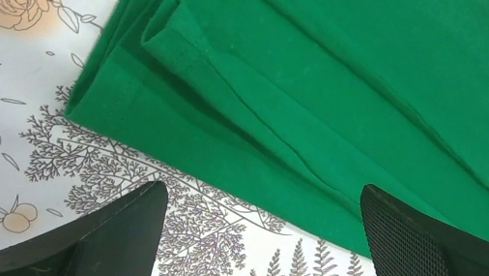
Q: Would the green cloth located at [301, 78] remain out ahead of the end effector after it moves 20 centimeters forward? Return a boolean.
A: false
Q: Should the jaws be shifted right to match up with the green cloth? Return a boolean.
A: true
